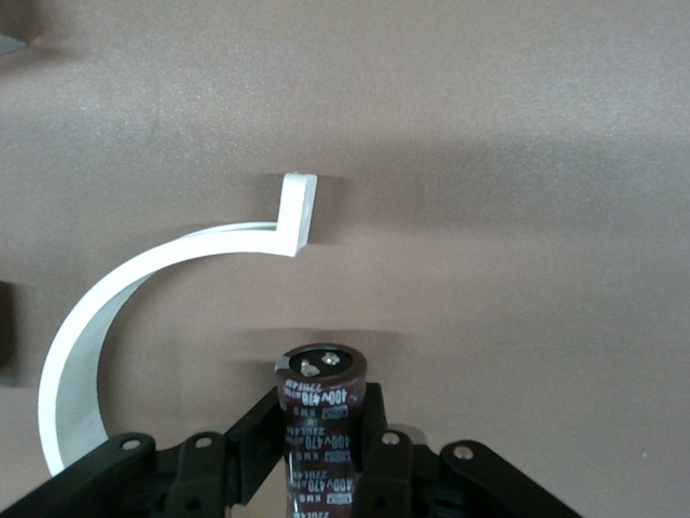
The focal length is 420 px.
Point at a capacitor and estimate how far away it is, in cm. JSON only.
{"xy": [321, 377], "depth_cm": 12.9}
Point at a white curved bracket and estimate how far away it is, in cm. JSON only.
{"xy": [70, 423], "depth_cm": 16.0}
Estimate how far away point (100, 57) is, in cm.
14.0
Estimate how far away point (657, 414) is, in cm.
17.6
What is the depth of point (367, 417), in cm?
13.4
